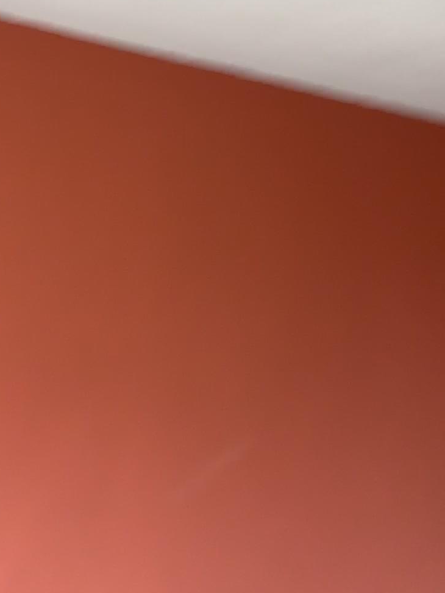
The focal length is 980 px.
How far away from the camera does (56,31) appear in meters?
2.16

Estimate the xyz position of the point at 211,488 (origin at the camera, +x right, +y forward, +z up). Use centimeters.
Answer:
(-3, 238, -46)

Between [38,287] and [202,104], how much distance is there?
24.7 inches

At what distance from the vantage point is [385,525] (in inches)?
106

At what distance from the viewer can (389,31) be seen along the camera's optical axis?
6.93 ft

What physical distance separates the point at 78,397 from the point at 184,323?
1.05ft

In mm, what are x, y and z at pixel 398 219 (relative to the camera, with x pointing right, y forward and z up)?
(498, 2757, 219)

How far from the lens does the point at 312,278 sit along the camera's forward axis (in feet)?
8.45

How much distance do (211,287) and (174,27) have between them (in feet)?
2.08

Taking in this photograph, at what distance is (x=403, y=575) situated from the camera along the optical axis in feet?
8.97

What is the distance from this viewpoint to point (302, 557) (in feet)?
8.33

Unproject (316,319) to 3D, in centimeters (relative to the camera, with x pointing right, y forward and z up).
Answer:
(25, 258, -6)

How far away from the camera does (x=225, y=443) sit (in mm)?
2412

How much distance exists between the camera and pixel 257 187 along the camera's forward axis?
2.48 metres

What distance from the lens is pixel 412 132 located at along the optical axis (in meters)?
2.79
